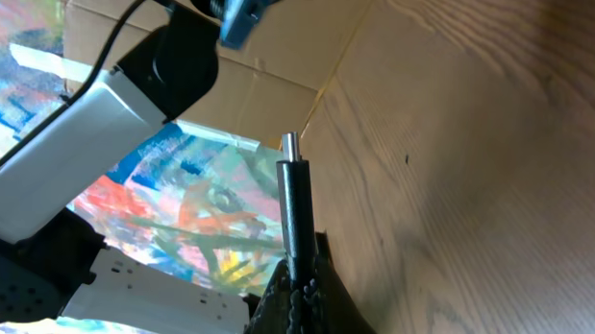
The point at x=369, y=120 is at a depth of 563 mm.
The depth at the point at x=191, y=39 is 220 mm.
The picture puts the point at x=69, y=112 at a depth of 227 mm.
